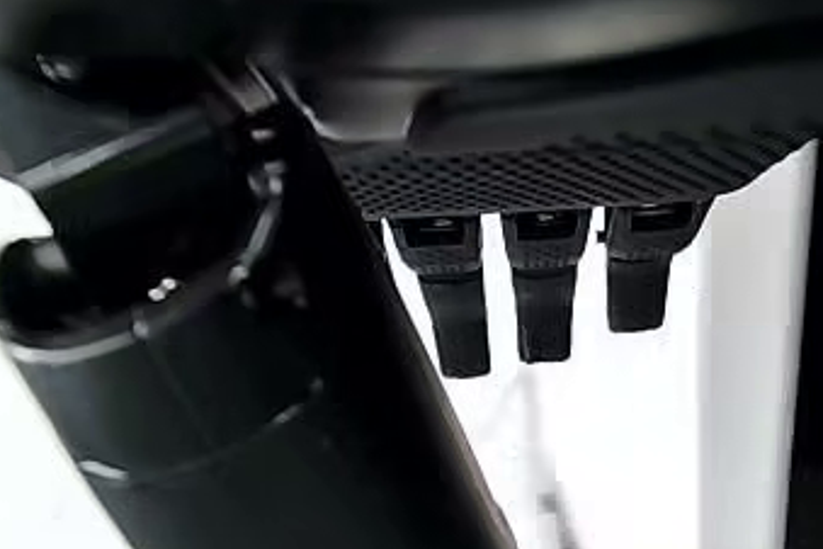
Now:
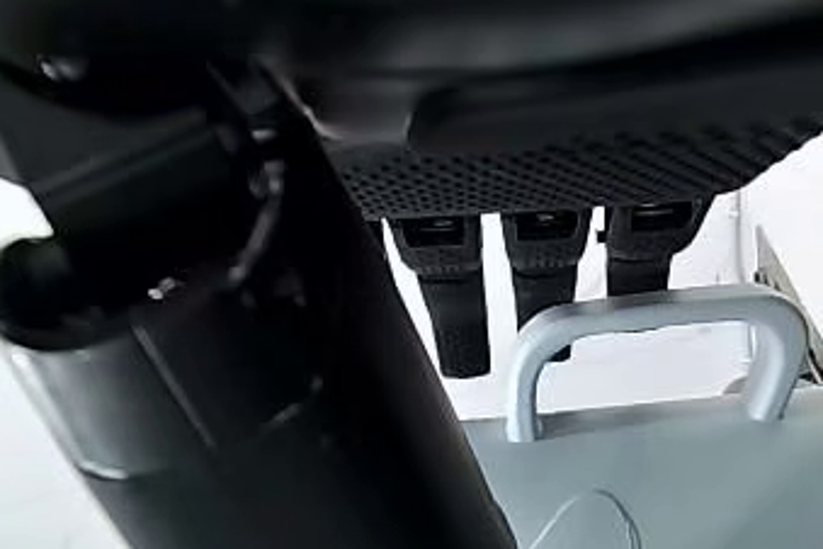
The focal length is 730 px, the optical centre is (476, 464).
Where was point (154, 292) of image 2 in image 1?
on the gripper
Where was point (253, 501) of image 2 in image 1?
on the gripper
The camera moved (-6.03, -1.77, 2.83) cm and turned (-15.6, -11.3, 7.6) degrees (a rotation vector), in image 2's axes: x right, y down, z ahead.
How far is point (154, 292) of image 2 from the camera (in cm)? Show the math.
Same point in image 1: it moves with the camera, so can't triangulate
Estimated depth ≈ 5.5 cm
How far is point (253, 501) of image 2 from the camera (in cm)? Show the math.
Same point in image 1: it moves with the camera, so can't triangulate
Estimated depth ≈ 5.9 cm
